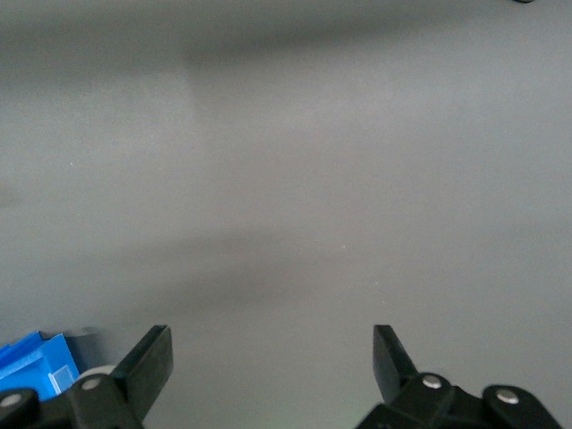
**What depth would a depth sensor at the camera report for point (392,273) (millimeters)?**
Roughly 582 millimeters

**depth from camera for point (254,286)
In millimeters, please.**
Roughly 587 millimeters

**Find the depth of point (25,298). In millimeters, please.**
Roughly 593 millimeters

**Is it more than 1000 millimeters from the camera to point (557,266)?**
No

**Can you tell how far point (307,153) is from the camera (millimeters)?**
Roughly 536 millimeters

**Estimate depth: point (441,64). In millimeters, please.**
Roughly 507 millimeters

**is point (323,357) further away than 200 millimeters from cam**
Yes

